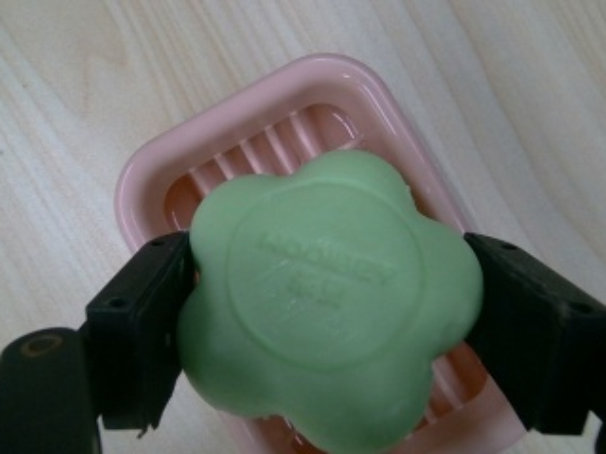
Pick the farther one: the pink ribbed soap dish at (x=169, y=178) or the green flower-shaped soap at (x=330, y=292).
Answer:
The pink ribbed soap dish is the more distant one.
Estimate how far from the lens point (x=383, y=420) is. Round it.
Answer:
Depth: 3 inches.
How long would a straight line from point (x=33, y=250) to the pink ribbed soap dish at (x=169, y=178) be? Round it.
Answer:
approx 3 inches
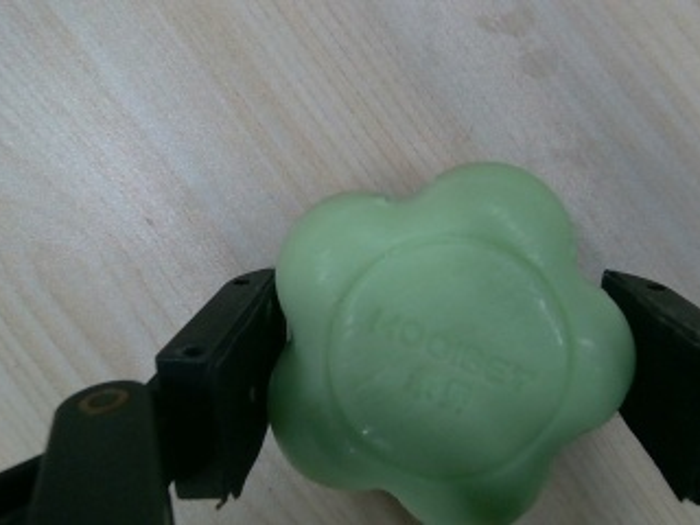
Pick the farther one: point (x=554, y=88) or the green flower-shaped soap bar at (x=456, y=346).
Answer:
Point (x=554, y=88) is the more distant one.
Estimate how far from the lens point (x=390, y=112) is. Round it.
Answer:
Depth: 4 inches.
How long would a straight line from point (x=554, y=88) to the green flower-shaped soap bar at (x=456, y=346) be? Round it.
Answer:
approx 3 inches
